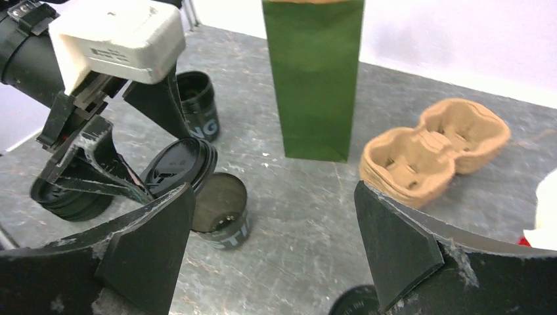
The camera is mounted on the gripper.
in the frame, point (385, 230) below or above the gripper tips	below
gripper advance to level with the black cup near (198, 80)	35.1 centimetres
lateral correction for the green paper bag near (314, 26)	right
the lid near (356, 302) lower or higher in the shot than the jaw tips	lower
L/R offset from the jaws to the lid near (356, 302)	7.4 centimetres to the right
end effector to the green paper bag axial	23.2 centimetres
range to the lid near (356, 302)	25.7 centimetres
